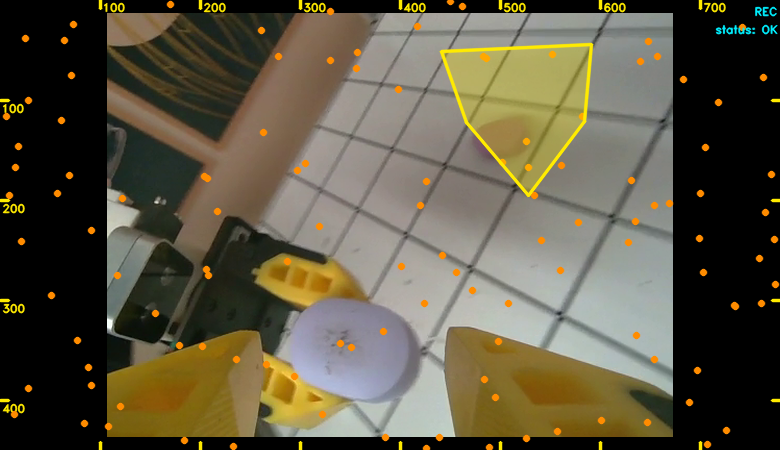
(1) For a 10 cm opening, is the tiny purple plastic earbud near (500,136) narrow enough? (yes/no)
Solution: yes
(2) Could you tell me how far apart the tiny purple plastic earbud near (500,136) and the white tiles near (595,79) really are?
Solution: About 11.2 cm, straight-line.
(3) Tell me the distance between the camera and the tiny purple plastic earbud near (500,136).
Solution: 45.5 cm from the camera.
